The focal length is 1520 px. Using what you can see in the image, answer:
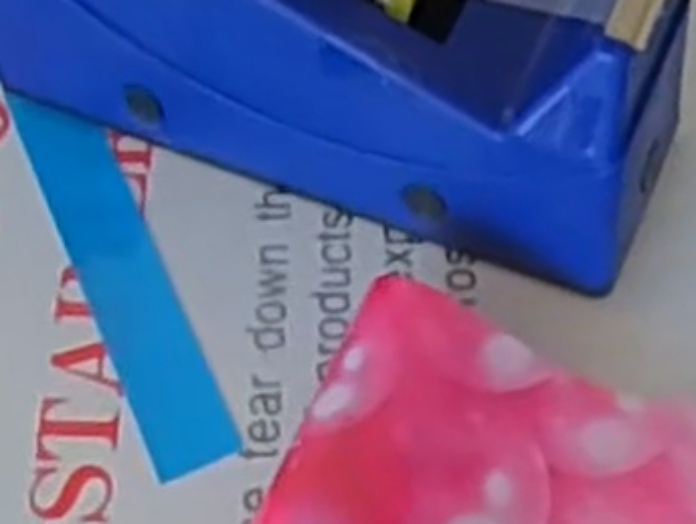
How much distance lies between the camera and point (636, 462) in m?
0.408

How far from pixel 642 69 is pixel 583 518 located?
11.9 cm

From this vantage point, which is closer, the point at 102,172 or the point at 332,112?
the point at 332,112

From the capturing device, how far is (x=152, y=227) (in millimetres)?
464

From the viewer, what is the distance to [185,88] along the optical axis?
44.1 centimetres

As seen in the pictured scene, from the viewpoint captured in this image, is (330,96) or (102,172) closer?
(330,96)

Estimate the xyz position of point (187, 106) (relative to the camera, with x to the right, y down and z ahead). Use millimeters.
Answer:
(-48, -46, 450)

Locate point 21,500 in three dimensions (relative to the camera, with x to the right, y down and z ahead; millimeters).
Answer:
(-89, 65, 423)

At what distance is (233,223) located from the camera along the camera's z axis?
0.463m

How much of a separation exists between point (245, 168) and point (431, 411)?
10.3 centimetres

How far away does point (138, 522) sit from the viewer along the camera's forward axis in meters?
0.420

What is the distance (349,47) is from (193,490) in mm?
129

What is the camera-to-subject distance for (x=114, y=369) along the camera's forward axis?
1.448 feet

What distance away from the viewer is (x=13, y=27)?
0.465 meters

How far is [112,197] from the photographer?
0.470 meters

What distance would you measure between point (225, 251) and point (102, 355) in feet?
0.156

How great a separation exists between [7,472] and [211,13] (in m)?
0.139

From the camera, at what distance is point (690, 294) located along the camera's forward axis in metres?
0.437

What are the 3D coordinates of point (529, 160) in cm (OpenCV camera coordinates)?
(4.8, -2.7, 39.9)

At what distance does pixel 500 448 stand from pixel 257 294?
90 mm

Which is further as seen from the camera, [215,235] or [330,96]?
[215,235]
